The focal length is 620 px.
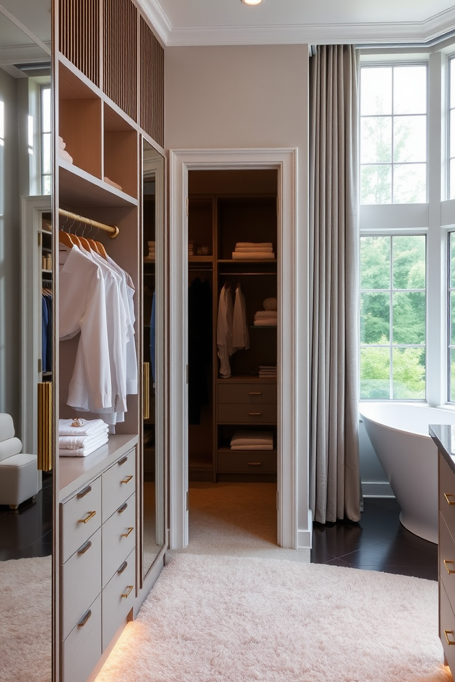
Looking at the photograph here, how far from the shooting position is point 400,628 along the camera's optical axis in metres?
2.71

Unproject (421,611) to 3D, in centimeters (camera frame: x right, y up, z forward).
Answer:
(89, -124, 286)

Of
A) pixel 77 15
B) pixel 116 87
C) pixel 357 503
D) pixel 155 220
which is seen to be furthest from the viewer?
pixel 357 503

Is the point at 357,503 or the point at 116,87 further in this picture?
the point at 357,503

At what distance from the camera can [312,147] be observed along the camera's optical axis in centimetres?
399

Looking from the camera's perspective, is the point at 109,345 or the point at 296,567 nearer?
the point at 109,345

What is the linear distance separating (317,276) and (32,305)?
2.55 m

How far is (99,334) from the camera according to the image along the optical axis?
2528mm

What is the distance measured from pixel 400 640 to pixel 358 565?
79cm

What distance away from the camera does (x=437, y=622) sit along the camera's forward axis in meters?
2.74

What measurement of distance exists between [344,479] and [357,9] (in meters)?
2.83

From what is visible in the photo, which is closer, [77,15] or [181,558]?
[77,15]

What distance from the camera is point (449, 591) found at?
2187 mm

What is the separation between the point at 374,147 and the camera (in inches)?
173

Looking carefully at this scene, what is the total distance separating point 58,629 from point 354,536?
2282mm

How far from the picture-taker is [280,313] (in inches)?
141

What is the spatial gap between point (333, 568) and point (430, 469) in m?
0.78

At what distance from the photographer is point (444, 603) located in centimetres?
230

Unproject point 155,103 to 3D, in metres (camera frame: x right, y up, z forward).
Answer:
(-0.40, 1.31, 3.36)

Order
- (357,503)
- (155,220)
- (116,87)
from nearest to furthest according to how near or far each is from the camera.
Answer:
1. (116,87)
2. (155,220)
3. (357,503)

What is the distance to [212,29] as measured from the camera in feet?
11.4

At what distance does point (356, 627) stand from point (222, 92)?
2903mm

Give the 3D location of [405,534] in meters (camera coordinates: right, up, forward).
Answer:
(1.09, -1.19, 3.80)
